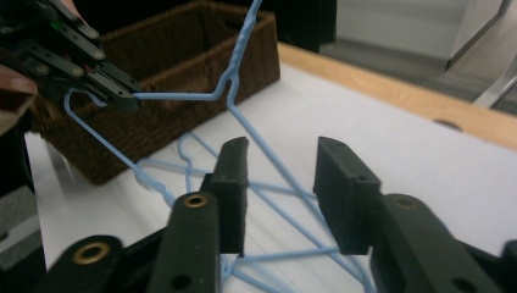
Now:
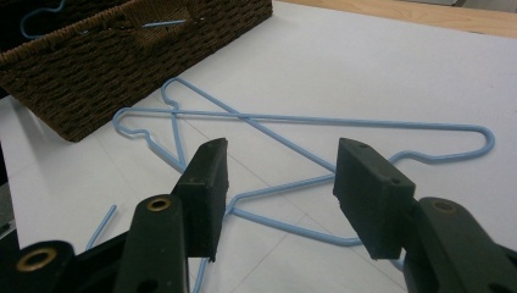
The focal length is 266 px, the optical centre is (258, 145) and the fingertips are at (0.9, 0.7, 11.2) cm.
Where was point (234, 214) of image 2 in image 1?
[234, 275]
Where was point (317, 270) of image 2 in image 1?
out of view
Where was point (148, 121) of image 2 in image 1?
[164, 173]
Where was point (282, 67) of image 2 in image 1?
[283, 135]
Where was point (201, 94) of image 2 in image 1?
[212, 153]
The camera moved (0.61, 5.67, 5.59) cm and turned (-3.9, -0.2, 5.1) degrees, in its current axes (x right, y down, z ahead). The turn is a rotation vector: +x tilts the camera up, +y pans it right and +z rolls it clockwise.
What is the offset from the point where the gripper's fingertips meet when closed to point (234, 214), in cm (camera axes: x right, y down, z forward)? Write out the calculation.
Match in image 1: (234, 275)
Lens distortion: small
Corrected for the turn = (234, 275) rotated by (3.9, 0.2, -5.1) degrees = (246, 255)
Shift in y = 255 − 214 = 41 px
Pixels from centre = 255 − 145 = 110 px
Depth = (focal length × move down − pixels from centre × move ahead) / shift = (266 × 5.67 − 110 × 5.59) / 41 = (1508.22 − 614.9) / 41 = 893.32 / 41 = 21.8 cm
Right of the camera = (x − centre x) × depth / focal length = (234 − 258) × 21.8 / 266 = -2.0 cm
Down from the camera = (y − centre y) × depth / focal length = (214 − 145) × 21.8 / 266 = 5.7 cm
From the fingertips = (right, down, depth) − fingertips = (-2.0, 5.7, 21.8) − (0.9, 0.7, 11.2) = (-2.9, 5.0, 10.6) cm
Between the fingers? no
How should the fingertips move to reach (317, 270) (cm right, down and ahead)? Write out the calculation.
Match in image 1: out of view, so can't triangulate
Estimated depth ≈ 17.9 cm
Right of the camera = (x − centre x) × depth / focal length = (317 − 258) × 17.9 / 266 = 4.0 cm
Down from the camera = (y − centre y) × depth / focal length = (270 − 145) × 17.9 / 266 = 8.4 cm
From the fingertips = (right, down, depth) − fingertips = (4.0, 8.4, 17.9) − (0.9, 0.7, 11.2) = (3.1, 7.7, 6.7) cm
Between the fingers? no
